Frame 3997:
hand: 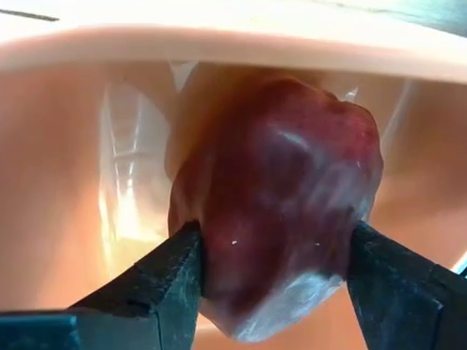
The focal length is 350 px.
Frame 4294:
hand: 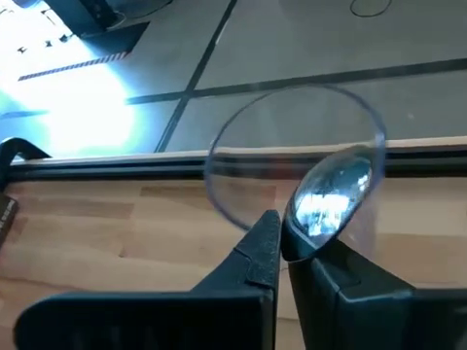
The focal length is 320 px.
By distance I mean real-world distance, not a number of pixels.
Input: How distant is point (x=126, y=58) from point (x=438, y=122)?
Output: About 2.412 metres apart.
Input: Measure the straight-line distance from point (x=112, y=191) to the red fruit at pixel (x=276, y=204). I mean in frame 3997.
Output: Straight line: 0.089 metres.
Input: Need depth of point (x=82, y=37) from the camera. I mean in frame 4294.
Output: 3.444 metres from the camera.
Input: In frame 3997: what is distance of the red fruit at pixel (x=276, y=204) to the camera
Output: 0.090 metres, roughly.
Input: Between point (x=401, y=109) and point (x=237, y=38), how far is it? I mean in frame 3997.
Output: The distance is about 0.091 metres.
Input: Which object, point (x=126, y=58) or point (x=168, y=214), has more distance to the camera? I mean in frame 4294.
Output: It's point (x=126, y=58).
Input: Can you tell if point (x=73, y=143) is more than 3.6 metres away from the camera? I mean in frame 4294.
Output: nope
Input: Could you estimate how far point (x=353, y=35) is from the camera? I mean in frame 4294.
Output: The camera is 1.728 metres from point (x=353, y=35).
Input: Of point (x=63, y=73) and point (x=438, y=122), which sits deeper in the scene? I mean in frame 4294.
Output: Looks like point (x=63, y=73).
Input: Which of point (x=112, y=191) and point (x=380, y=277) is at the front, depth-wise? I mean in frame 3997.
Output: Pretty sure it's point (x=380, y=277).
